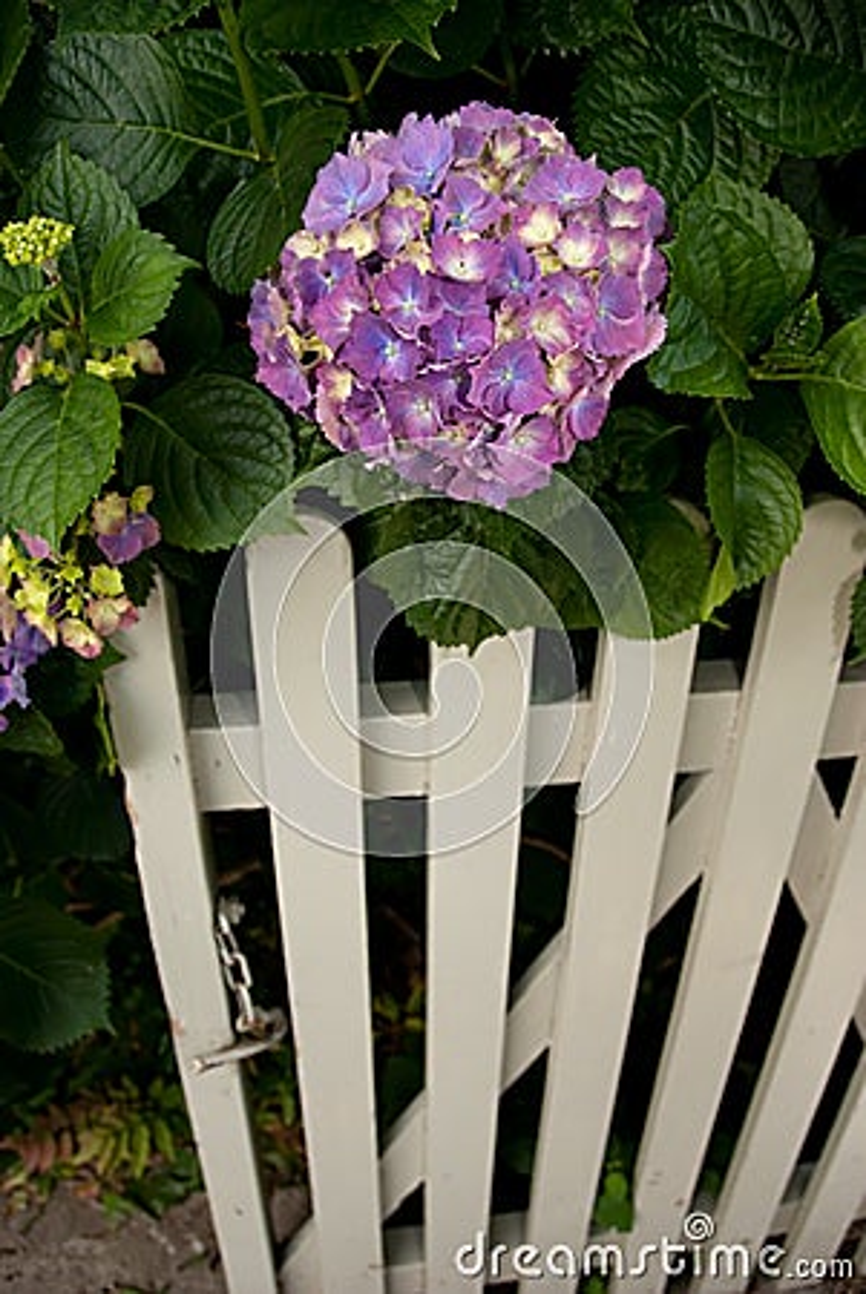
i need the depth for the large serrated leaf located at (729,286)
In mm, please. I'd say 1112 mm.
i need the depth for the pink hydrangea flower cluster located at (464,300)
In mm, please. I'd say 1026 mm.
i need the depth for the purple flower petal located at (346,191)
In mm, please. I'd say 1042 mm.
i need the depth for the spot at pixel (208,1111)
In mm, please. I'd say 1566 mm.
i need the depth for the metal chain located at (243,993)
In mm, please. I'd say 1499 mm.
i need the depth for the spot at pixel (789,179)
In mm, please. I'd say 1279 mm.
